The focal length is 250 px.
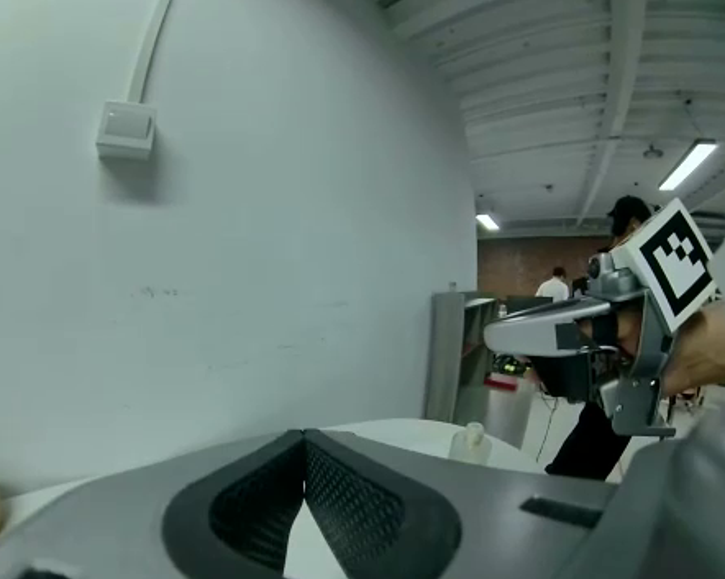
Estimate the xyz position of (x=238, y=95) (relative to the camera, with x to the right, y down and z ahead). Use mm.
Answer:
(-240, -429, 420)

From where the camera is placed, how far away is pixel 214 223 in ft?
1.30

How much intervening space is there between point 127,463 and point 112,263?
0.36 m

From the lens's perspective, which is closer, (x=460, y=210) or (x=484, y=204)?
(x=460, y=210)

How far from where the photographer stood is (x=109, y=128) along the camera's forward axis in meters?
0.21

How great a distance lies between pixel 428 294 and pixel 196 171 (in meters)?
1.01

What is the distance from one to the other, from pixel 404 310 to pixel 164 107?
3.024 feet

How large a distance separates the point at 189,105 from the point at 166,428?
0.62 metres

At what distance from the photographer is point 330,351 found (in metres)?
0.65

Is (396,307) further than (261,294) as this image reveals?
Yes

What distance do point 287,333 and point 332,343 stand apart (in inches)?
6.05

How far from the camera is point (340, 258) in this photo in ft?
2.20

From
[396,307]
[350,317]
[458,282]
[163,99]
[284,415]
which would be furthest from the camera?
[458,282]

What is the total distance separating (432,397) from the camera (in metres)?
1.16

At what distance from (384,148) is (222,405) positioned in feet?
3.09

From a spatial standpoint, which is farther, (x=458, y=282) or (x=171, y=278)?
(x=458, y=282)

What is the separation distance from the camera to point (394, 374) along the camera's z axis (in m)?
0.92

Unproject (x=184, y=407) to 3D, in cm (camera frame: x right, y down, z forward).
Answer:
(-31.4, 21.6, 34.1)

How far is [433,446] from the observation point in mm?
477

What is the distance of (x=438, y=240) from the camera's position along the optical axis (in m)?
1.23

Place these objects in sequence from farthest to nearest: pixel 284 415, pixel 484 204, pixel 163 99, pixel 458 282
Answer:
pixel 484 204
pixel 458 282
pixel 284 415
pixel 163 99

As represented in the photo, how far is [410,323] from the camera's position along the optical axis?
1.00 m

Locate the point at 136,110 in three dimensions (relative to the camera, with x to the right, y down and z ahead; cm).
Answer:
(-32.2, -29.2, 23.7)
